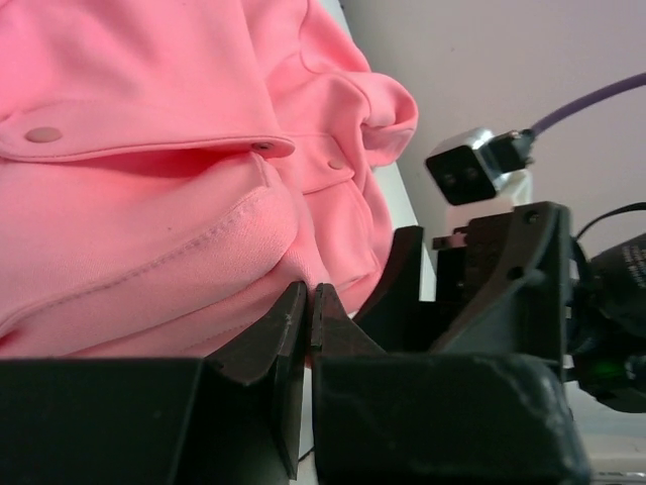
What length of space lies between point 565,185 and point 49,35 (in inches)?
27.37

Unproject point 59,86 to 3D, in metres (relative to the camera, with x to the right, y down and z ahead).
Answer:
(-0.182, -0.110, 0.266)

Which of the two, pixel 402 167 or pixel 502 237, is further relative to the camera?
pixel 402 167

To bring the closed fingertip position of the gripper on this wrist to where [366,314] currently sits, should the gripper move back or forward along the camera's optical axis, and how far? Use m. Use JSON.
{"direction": "forward", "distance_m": 0.085}

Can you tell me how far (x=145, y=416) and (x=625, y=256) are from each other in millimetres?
272

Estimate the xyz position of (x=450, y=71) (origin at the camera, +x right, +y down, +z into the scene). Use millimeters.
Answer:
(233, -329, 729)

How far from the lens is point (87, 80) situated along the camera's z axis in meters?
0.279

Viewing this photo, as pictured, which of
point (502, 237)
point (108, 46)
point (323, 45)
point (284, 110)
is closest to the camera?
point (502, 237)

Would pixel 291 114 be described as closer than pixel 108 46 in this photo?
No

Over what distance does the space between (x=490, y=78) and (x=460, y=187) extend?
1.778 feet

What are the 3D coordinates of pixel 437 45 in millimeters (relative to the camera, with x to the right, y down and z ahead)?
(211, -381, 739)

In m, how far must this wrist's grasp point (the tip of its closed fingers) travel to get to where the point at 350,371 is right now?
0.117

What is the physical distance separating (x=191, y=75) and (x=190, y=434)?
0.348m

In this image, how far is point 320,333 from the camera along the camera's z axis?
9.4cm

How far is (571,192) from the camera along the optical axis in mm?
638

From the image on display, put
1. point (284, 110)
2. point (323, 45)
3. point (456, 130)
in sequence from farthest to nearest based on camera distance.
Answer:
point (456, 130) → point (323, 45) → point (284, 110)

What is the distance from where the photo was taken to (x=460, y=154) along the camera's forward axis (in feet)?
0.811

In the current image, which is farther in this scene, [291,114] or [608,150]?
[608,150]

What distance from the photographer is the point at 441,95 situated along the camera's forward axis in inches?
29.31

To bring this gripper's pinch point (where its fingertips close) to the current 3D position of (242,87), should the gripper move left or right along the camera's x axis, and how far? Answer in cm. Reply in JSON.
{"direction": "left", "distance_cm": 6.6}

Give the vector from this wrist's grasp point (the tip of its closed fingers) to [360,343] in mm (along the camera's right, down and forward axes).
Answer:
(14, 5, -62)

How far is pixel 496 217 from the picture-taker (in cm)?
22.8

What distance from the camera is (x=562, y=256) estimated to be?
18.9cm

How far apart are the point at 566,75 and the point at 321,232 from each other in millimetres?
519

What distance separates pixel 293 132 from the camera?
0.430 meters

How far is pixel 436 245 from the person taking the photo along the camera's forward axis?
0.273m
